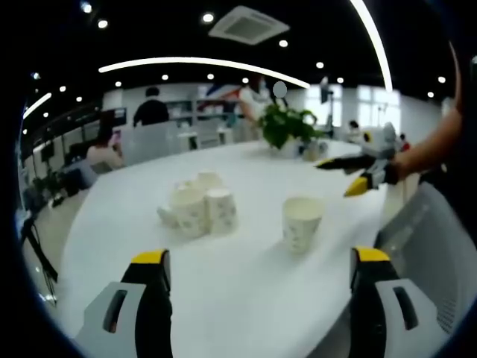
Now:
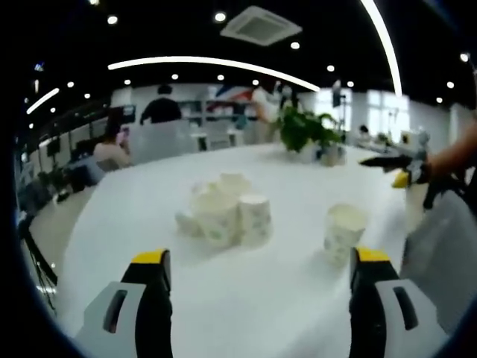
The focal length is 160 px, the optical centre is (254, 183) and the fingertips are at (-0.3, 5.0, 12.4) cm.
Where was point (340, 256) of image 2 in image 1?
[297, 244]
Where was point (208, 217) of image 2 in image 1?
[181, 210]
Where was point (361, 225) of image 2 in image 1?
[314, 215]
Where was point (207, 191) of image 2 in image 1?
[183, 187]
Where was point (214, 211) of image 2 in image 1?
[186, 204]
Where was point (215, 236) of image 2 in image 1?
[187, 226]
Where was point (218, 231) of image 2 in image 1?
[189, 221]
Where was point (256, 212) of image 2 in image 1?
[220, 204]
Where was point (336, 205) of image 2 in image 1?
[292, 197]
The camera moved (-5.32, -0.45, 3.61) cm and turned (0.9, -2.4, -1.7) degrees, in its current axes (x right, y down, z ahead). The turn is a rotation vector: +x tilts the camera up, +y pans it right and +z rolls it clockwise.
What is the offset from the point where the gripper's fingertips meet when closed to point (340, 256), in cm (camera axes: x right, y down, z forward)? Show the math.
Same point in image 1: (297, 244)
Lens distortion: too large to triangulate
Depth ≈ 20.0 cm
Right of the camera ≈ 13.2 cm
Down from the camera ≈ 11.2 cm
Offset = (right, down, depth) - fingertips = (13.2, 11.2, 20.0) - (-0.3, 5.0, 12.4) = (13.5, 6.2, 7.6) cm
Between the fingers? no
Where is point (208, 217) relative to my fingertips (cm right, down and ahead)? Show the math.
Same point in image 1: (181, 210)
Lens distortion: too large to triangulate
Depth ≈ 22.8 cm
Right of the camera ≈ -6.9 cm
Down from the camera ≈ 5.1 cm
Offset = (right, down, depth) - fingertips = (-6.9, 5.1, 22.8) - (-0.3, 5.0, 12.4) = (-6.6, 0.1, 10.4) cm
Between the fingers? no
